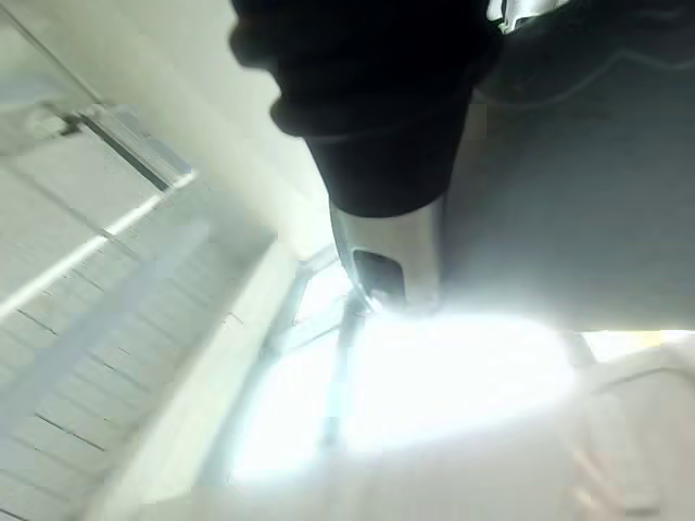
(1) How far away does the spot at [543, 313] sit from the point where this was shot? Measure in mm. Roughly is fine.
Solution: 97
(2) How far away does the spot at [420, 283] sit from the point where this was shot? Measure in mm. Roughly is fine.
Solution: 103
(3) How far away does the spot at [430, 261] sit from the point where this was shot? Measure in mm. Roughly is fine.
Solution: 94
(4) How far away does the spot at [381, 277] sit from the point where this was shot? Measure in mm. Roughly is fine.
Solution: 103
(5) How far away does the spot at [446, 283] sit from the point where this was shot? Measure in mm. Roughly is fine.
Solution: 105
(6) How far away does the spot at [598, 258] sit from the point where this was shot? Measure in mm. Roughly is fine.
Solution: 78
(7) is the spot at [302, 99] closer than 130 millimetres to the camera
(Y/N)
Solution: Y
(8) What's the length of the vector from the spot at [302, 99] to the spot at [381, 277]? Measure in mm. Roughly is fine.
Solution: 57
